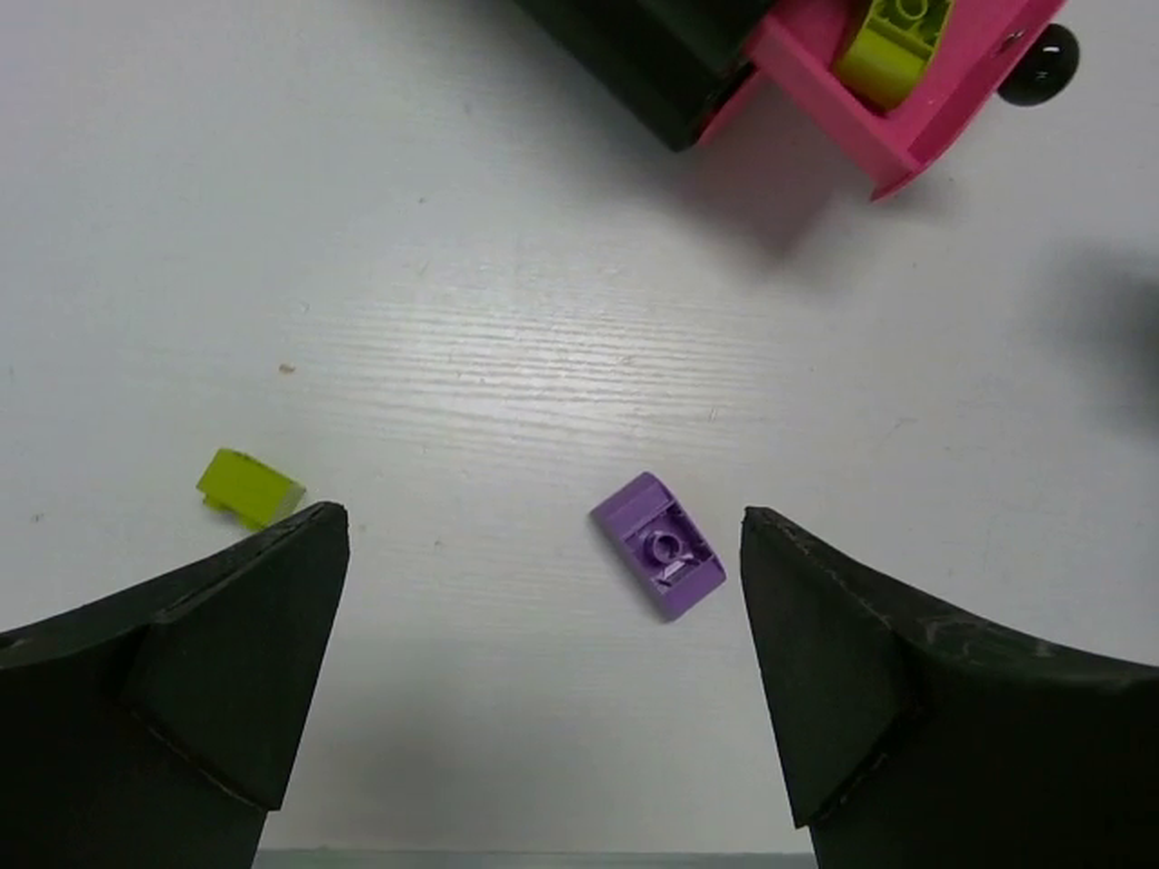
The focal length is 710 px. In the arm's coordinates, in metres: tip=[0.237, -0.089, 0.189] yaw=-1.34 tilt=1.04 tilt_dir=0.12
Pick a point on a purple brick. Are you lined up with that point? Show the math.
Purple brick: at (670, 556)
Where the gripper would land if it went straight down: (486, 535)
Error right in the image ≈ 0.081 m
Error up in the image ≈ -0.009 m
Image right, in the arm's axes = (cos(yaw), sin(yaw)) = (cos(-1.34), sin(-1.34)) = (0.229, -0.973)
Image up, in the arm's axes = (-sin(yaw), cos(yaw)) = (0.973, 0.229)
Move = error right × image right + error up × image up = 0.081 × (0.229, -0.973) + (-0.009) × (0.973, 0.229) = (0.010, -0.081) m
Target = tip + move = (0.237, -0.089) + (0.010, -0.081) = (0.247, -0.170) m
Length of the move = √(0.010² + (-0.081)²) = 0.082 m
Lined up (within 0.02 m)? 0.082 ≥ 0.02, so no
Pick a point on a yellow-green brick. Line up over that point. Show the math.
Yellow-green brick: at (243, 487)
Where the gripper would land if it went straight down: (486, 535)
Error right in the image ≈ -0.099 m
Error up in the image ≈ 0.018 m
Image right, in the arm's axes = (cos(yaw), sin(yaw)) = (cos(-1.34), sin(-1.34)) = (0.229, -0.973)
Image up, in the arm's axes = (-sin(yaw), cos(yaw)) = (0.973, 0.229)
Move = error right × image right + error up × image up = -0.099 × (0.229, -0.973) + 0.018 × (0.973, 0.229) = (-0.005, 0.100) m
Target = tip + move = (0.237, -0.089) + (-0.005, 0.100) = (0.232, 0.011) m
Length of the move = √((-0.005)² + 0.100²) = 0.100 m
Lined up before moving (within 0.02 m)? 0.100 ≥ 0.02, so no
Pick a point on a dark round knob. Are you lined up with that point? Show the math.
Dark round knob: at (1047, 67)
Where the gripper would land if it went straight down: (486, 535)
Error right in the image ≈ 0.213 m
Error up in the image ≈ 0.184 m
Image right, in the arm's axes = (cos(yaw), sin(yaw)) = (cos(-1.34), sin(-1.34)) = (0.229, -0.973)
Image up, in the arm's axes = (-sin(yaw), cos(yaw)) = (0.973, 0.229)
Move = error right × image right + error up × image up = 0.213 × (0.229, -0.973) + 0.184 × (0.973, 0.229) = (0.228, -0.165) m
Target = tip + move = (0.237, -0.089) + (0.228, -0.165) = (0.465, -0.254) m
Length of the move = √(0.228² + (-0.165)²) = 0.281 m
Lined up (within 0.02 m)? 0.281 ≥ 0.02, so no
